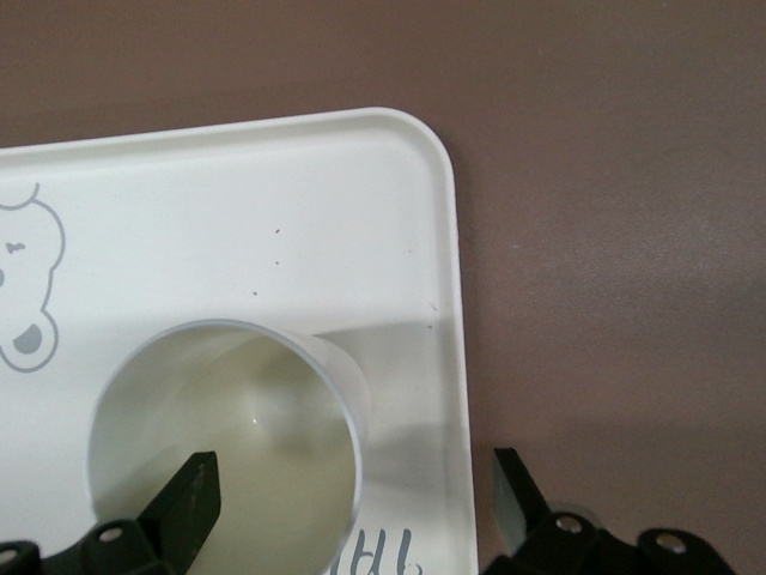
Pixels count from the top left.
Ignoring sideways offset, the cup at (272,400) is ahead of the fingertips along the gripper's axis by 0.036 metres.
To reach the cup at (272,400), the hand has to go left.
